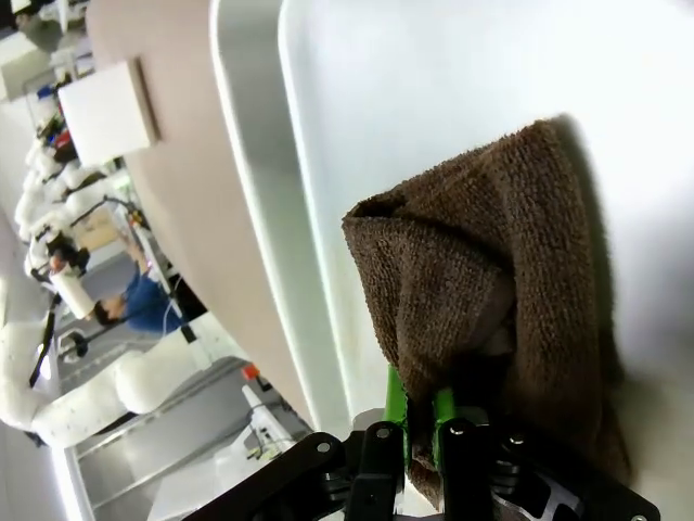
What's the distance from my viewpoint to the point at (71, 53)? 379.5 centimeters.
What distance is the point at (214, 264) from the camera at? 44.7 centimeters.
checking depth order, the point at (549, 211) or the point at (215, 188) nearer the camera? The point at (549, 211).
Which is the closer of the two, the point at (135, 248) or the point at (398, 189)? The point at (398, 189).
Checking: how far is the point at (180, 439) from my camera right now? 305.5 centimeters.
